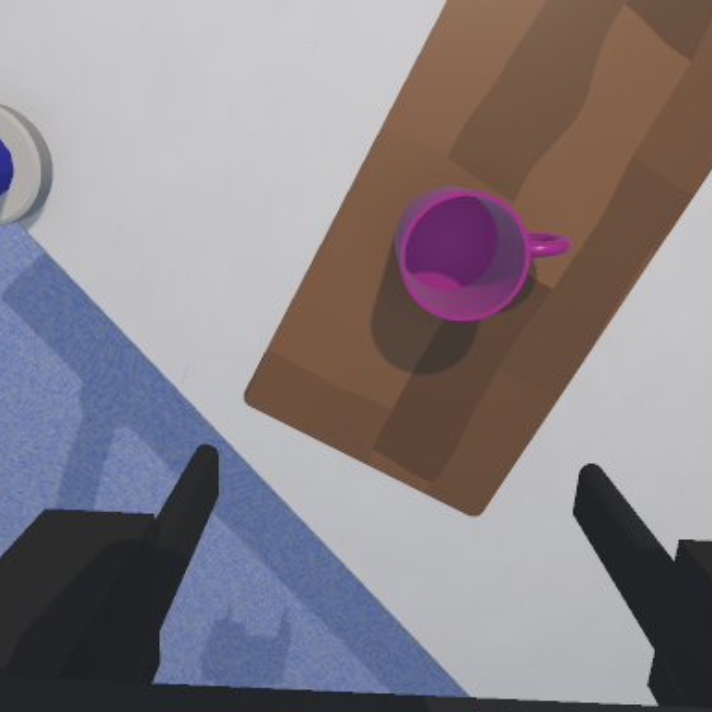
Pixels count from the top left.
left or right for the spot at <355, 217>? Left.
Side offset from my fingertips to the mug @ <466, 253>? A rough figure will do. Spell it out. Seventy-four millimetres to the right.
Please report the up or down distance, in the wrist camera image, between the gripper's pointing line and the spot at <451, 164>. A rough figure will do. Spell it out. Fifty-nine millimetres up.
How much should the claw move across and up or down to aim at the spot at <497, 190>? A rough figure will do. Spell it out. Ninety-six millimetres to the right, forty millimetres up.
